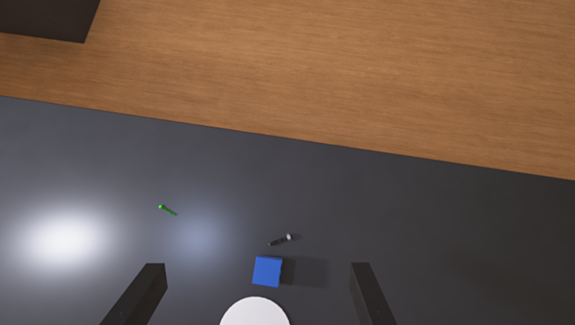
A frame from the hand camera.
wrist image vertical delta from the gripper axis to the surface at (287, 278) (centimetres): 18.2 down
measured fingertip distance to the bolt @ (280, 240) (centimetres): 28.8
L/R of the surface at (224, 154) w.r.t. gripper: left
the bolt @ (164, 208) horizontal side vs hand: left
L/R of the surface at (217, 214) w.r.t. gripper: left
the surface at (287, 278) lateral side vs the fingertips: right
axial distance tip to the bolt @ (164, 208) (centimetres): 28.4
